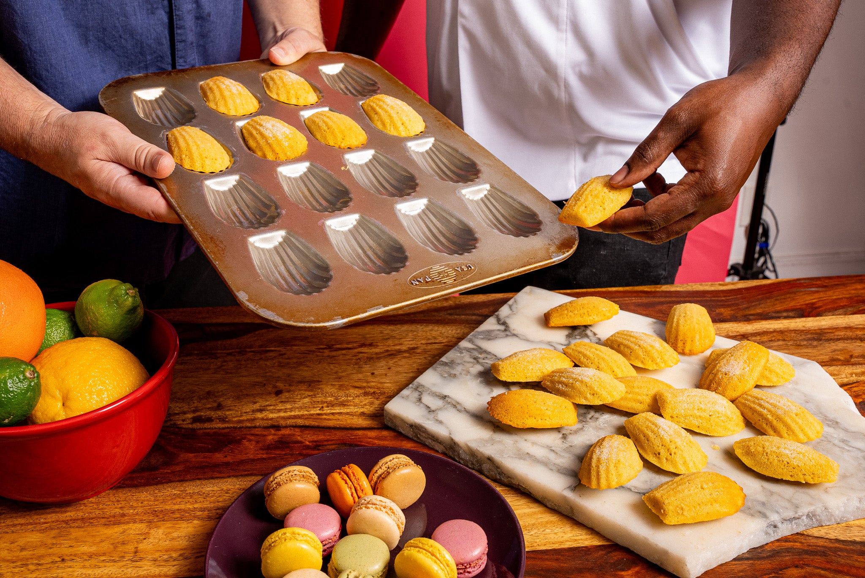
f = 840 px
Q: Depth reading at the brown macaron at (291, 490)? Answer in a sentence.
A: Along the camera's viewing axis, the brown macaron at (291, 490) is 55.0 cm out.
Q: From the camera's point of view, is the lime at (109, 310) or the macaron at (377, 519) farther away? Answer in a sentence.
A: Of the two, the macaron at (377, 519) and the lime at (109, 310), the farther is the lime.
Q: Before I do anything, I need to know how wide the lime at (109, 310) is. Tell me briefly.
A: Measured across, the lime at (109, 310) comes to 5.1 cm.
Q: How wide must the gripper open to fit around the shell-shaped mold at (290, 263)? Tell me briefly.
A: For the shell-shaped mold at (290, 263), the width is 4.3 cm.
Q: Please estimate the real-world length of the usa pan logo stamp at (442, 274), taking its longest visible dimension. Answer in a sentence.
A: Physically, the usa pan logo stamp at (442, 274) is about 5.5 cm in length.
